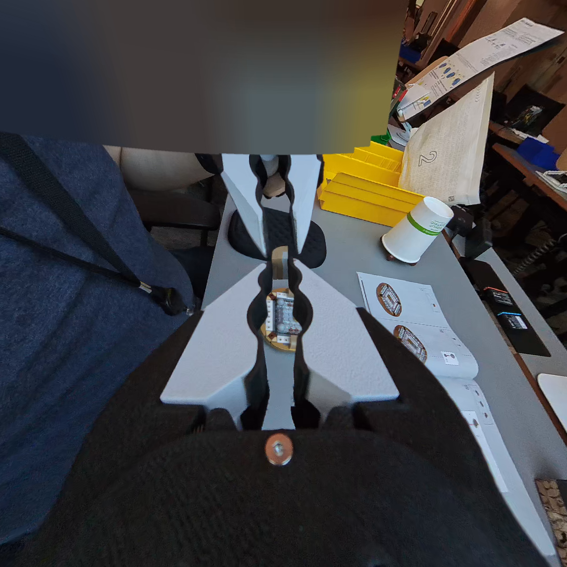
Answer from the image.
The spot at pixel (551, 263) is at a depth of 1.898 m.
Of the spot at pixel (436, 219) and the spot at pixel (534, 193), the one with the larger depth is the spot at pixel (534, 193).
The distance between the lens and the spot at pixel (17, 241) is 0.148 m.
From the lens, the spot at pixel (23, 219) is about 0.159 m away.
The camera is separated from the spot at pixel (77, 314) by 0.186 m.
